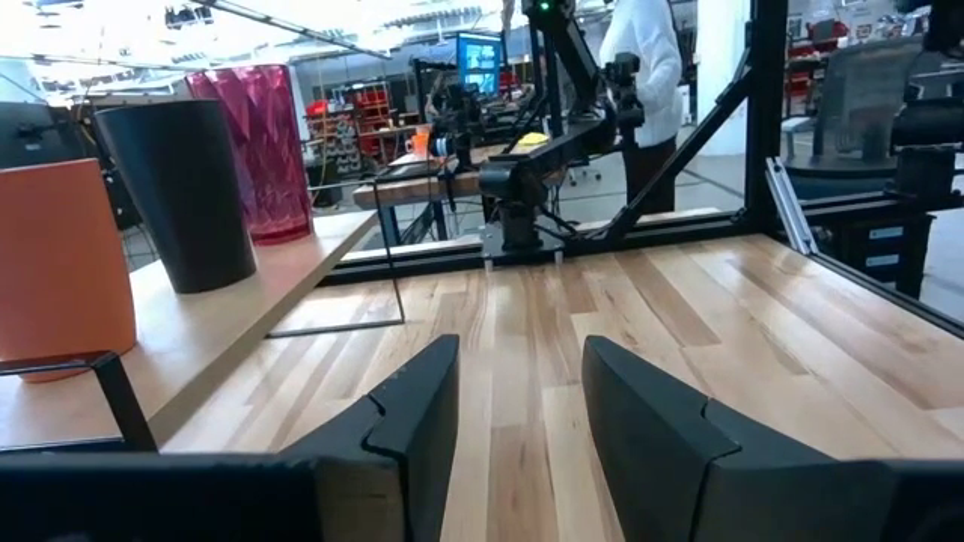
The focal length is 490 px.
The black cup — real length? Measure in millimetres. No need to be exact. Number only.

126

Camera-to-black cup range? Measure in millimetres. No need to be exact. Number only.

308

